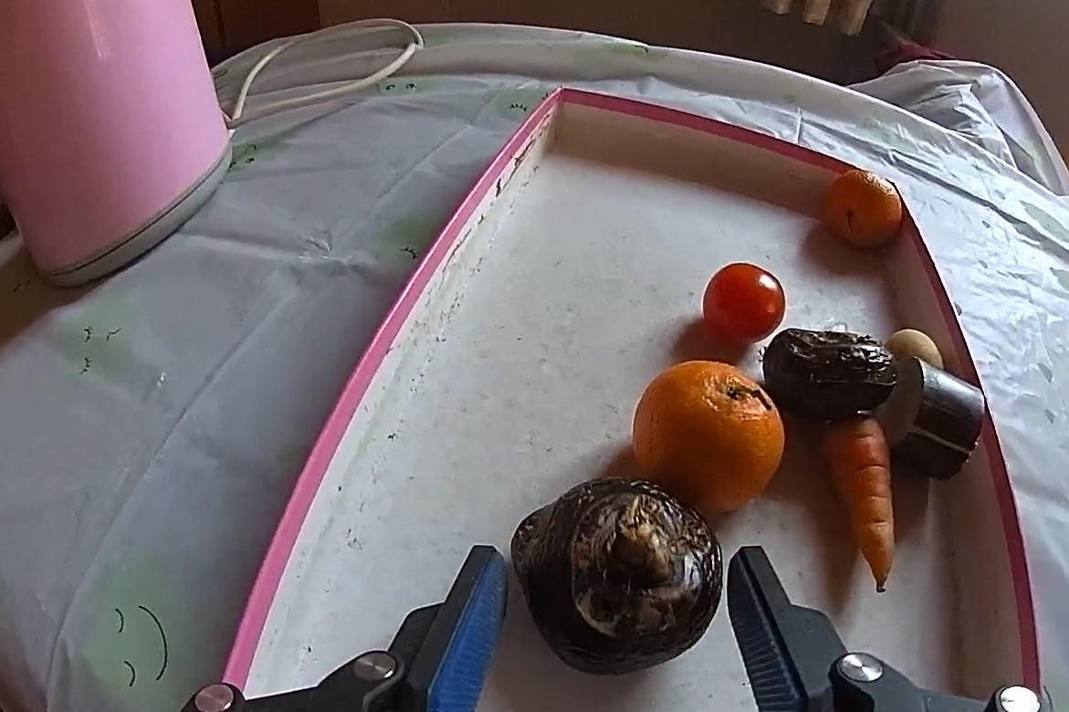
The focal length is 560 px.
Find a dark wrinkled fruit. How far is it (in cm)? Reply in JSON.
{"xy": [620, 569], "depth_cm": 11.2}
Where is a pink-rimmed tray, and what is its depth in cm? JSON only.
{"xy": [493, 392], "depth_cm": 16.9}
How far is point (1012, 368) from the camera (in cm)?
22.9
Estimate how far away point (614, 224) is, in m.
0.231
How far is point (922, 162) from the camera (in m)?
0.347
